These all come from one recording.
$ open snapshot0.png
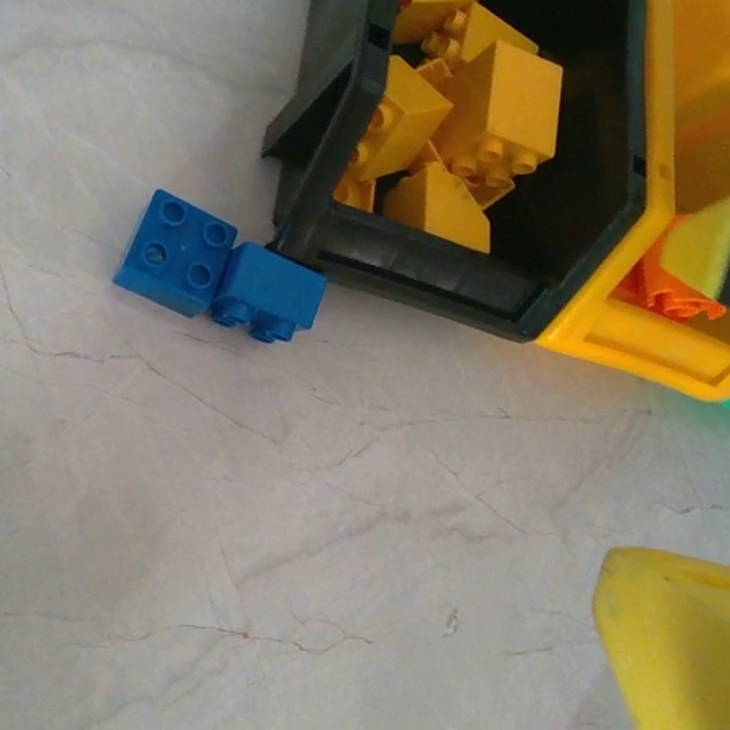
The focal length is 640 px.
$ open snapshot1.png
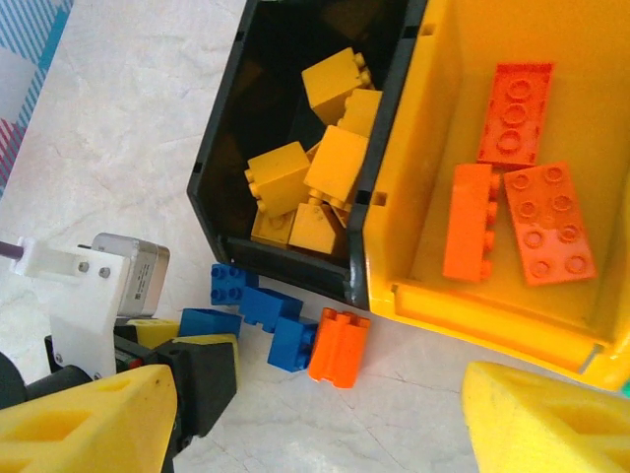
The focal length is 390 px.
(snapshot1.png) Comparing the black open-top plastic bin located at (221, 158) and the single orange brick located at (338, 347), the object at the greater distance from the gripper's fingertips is the black open-top plastic bin.
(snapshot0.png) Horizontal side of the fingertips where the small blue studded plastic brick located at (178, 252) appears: left
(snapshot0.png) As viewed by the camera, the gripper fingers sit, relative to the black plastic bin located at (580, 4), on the left.
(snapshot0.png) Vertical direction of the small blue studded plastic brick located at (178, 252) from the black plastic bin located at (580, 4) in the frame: down
